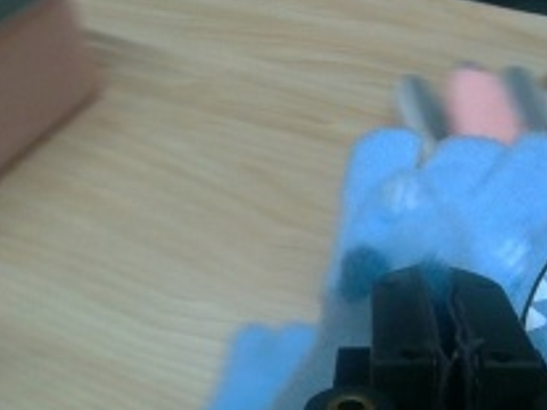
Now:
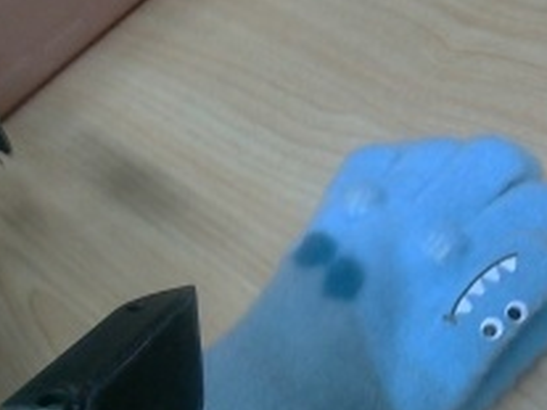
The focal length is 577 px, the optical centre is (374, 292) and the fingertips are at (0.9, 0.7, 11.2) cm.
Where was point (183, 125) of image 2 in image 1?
[45, 317]
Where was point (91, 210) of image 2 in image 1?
out of view
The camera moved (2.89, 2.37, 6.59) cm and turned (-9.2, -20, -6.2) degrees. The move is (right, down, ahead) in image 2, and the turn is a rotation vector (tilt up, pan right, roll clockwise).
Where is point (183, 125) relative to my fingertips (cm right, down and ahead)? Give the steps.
Match in image 1: (45, 317)
Lens distortion: small
With the camera's turn undone = (45, 317) rotated by (9.2, 20, 6.2) degrees = (278, 204)
Shift in x = 278 - 183 = 95 px
Pixels from centre = 278 - 374 = -96 px
Depth = (focal length * move right - pixels from centre * move ahead) / shift = (577 * 2.89 - (-96) * 6.59) / 95 = (1667.53 - (-632.64)) / 95 = 2300.17 / 95 = 24.2 cm
Right of the camera = (x - centre x) * depth / focal length = (183 - 374) * 24.2 / 577 = -8.0 cm
Down from the camera = (y - centre y) * depth / focal length = (125 - 292) * 24.2 / 577 = -7.0 cm
From the fingertips = (right, down, depth) - fingertips = (-8.0, -7.0, 24.2) - (0.9, 0.7, 11.2) = (-8.9, -7.7, 13.0) cm
Is that point where the fingertips would close? no
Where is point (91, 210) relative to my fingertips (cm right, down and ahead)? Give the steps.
Match in image 1: out of view, so can't triangulate
Depth ~ 23.5 cm
Right of the camera = (x - centre x) * depth / focal length = (91 - 374) * 23.5 / 577 = -11.5 cm
Down from the camera = (y - centre y) * depth / focal length = (210 - 292) * 23.5 / 577 = -3.3 cm
From the fingertips = (right, down, depth) - fingertips = (-11.5, -3.3, 23.5) - (0.9, 0.7, 11.2) = (-12.4, -4.0, 12.3) cm
Is that point where the fingertips would close? no
